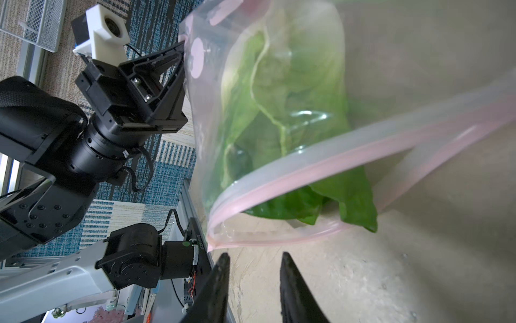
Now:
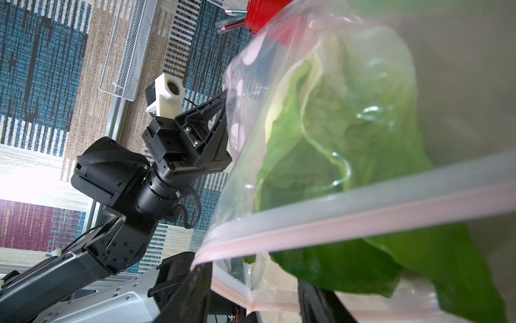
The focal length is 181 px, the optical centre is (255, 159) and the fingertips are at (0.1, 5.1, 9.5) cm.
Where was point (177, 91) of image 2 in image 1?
[119, 33]
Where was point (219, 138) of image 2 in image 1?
[174, 95]
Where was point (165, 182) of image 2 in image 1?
[110, 139]
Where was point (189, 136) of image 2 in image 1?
[138, 89]
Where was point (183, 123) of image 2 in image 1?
[130, 73]
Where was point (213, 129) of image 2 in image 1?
[167, 84]
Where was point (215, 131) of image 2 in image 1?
[170, 87]
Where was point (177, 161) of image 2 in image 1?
[125, 116]
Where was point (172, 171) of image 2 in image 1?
[120, 126]
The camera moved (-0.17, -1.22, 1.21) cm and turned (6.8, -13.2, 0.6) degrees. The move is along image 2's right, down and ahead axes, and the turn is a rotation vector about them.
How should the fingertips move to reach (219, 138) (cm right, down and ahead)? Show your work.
Same point in image 1: (174, 95)
Lens distortion: small, but non-square pixels can throw off triangulation
Estimated depth ≈ 21.9 cm
Right of the camera = (x - centre x) × depth / focal length = (219 - 255) × 21.9 / 181 = -4.4 cm
Down from the camera = (y - centre y) × depth / focal length = (138 - 159) × 21.9 / 181 = -2.5 cm
From the fingertips = (right, down, depth) - fingertips = (-4.4, -2.5, 21.9) - (0.1, 5.1, 9.5) = (-4.5, -7.6, 12.4) cm
Between the fingers? no
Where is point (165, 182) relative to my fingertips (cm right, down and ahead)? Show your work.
Same point in image 1: (110, 139)
Lens distortion: small, but non-square pixels can throw off triangulation
Estimated depth ≈ 23.4 cm
Right of the camera ≈ -11.5 cm
Down from the camera ≈ 2.7 cm
From the fingertips = (right, down, depth) - fingertips = (-11.5, 2.7, 23.4) - (0.1, 5.1, 9.5) = (-11.6, -2.4, 13.9) cm
Between the fingers? no
